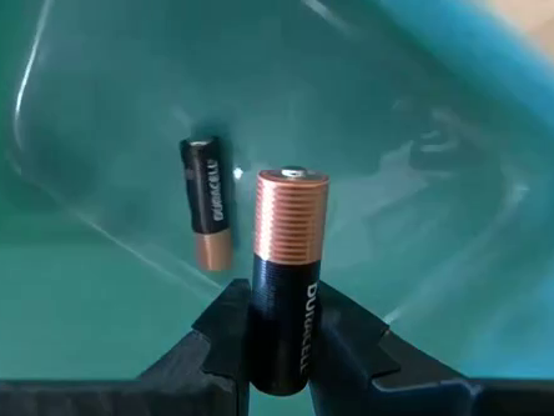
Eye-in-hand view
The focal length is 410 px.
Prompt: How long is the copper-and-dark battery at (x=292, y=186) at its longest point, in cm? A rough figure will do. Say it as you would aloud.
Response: Five centimetres.

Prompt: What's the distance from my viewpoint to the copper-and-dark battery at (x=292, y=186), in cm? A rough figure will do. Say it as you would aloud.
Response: Seven centimetres.

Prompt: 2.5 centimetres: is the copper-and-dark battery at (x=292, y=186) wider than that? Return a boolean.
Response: False

